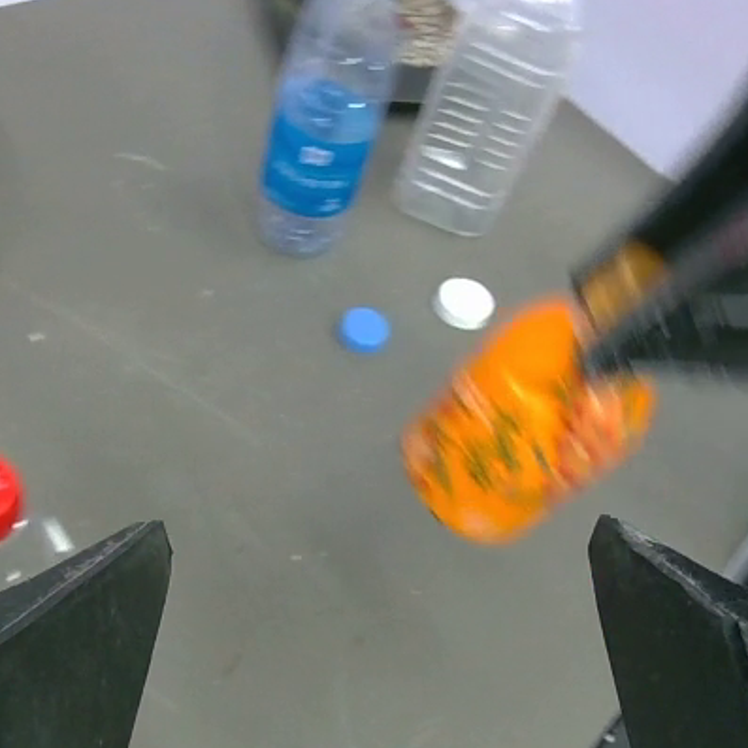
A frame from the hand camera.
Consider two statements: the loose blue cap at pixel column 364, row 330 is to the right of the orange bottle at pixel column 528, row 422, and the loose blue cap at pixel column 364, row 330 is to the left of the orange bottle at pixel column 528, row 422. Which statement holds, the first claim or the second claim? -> the second claim
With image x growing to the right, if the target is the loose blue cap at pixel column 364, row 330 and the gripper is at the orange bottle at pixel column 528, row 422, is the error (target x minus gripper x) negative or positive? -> negative
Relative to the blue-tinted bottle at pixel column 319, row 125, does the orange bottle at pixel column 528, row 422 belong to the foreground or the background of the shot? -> the foreground
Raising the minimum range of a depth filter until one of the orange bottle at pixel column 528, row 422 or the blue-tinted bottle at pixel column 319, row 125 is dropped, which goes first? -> the orange bottle
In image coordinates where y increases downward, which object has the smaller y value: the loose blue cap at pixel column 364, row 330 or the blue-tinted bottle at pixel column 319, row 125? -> the blue-tinted bottle
